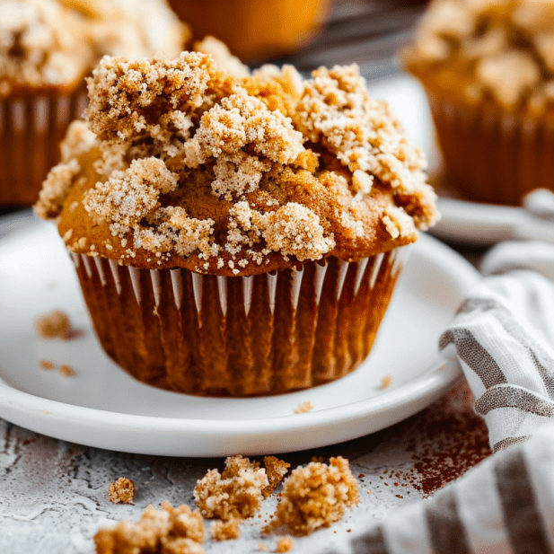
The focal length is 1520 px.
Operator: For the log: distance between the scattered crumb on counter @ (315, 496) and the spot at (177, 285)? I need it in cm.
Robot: ~4.9 centimeters
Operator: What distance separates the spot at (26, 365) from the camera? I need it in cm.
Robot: ~30.9 centimeters
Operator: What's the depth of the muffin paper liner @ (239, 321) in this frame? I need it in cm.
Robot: ~29.7 centimeters
